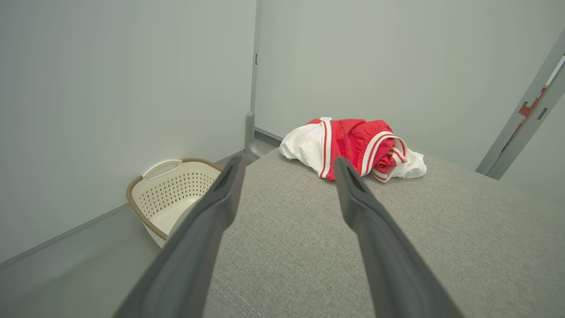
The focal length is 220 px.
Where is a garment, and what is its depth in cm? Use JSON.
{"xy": [362, 140], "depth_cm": 35.5}
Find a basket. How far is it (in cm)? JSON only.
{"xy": [161, 194], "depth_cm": 65.4}
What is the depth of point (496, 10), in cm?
54.7
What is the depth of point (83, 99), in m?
0.42
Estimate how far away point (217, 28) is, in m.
0.60
